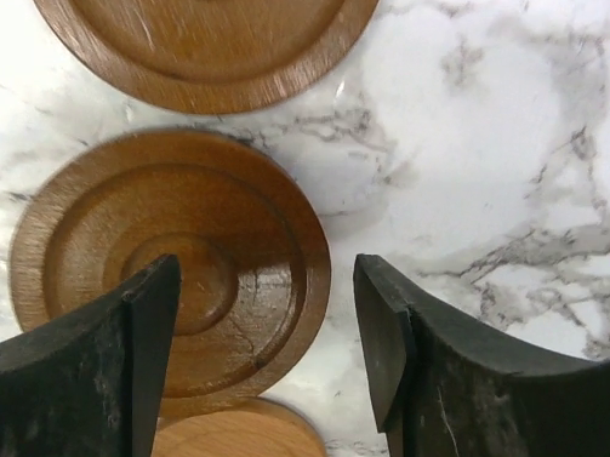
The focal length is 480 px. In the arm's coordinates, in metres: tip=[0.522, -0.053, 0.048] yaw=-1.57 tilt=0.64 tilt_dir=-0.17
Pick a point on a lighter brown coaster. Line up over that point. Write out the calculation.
Lighter brown coaster: pixel (257, 446)
Where the gripper would land: (261, 241)
Error right in the picture ≈ -0.003 m
Error up in the picture ≈ -0.092 m
Picture right, in the arm's axes = (cos(yaw), sin(yaw)) = (cos(-1.57), sin(-1.57)) = (0.001, -1.000)
Picture up, in the arm's axes = (-sin(yaw), cos(yaw)) = (1.000, 0.001)
Move = error right × picture right + error up × picture up = -0.003 × (0.001, -1.000) + (-0.092) × (1.000, 0.001) = (-0.092, 0.003) m
Goal = tip + move = (0.522, -0.053) + (-0.092, 0.003) = (0.430, -0.050) m
Length of the move = √((-0.092)² + 0.003²) = 0.092 m
Lined up already (within 0.02 m)? 0.092 ≥ 0.02, so no
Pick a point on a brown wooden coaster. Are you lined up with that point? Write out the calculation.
Brown wooden coaster: pixel (206, 12)
Where the gripper would land: (261, 241)
Error right in the picture ≈ -0.016 m
Error up in the picture ≈ 0.076 m
Picture right, in the arm's axes = (cos(yaw), sin(yaw)) = (cos(-1.57), sin(-1.57)) = (0.001, -1.000)
Picture up, in the arm's axes = (-sin(yaw), cos(yaw)) = (1.000, 0.001)
Move = error right × picture right + error up × picture up = -0.016 × (0.001, -1.000) + 0.076 × (1.000, 0.001) = (0.076, 0.016) m
Goal = tip + move = (0.522, -0.053) + (0.076, 0.016) = (0.598, -0.037) m
Length of the move = √(0.076² + 0.016²) = 0.078 m
Lined up (within 0.02 m)? 0.078 ≥ 0.02, so no
